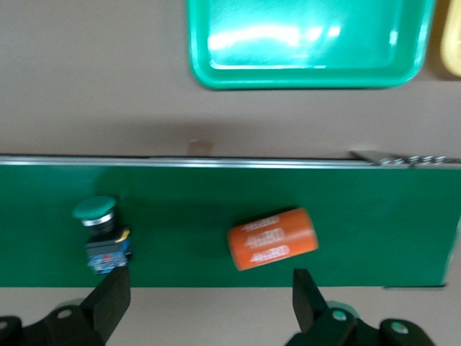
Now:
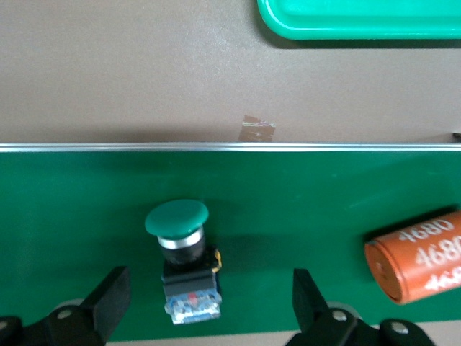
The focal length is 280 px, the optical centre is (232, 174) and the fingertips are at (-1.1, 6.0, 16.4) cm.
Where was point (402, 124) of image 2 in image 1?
[309, 144]
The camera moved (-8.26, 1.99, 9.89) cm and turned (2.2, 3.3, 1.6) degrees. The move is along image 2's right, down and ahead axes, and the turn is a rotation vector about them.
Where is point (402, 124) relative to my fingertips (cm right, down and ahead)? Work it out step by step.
In image 1: (309, 144)
Lens distortion: small
With the camera's turn undone = (309, 144) rotated by (-2.2, -3.3, -1.6) degrees = (291, 153)
Disparity in x = 291 - 402 = -111 px
Pixels from centre = 291 - 232 = 59 px
Depth = (focal length * move right - pixels from centre * move ahead) / disparity = (280 * (-8.26) - 59 * 9.89) / (-111) = (-2312.8 - 583.51) / (-111) = -2896.31 / (-111) = 26.1 cm
Right of the camera ≈ 16.1 cm
Down from the camera ≈ -4.7 cm
Offset = (right, down, depth) - fingertips = (16.1, -4.7, 26.1) - (-1.1, 6.0, 16.4) = (17.2, -10.7, 9.7) cm
Between the fingers? no
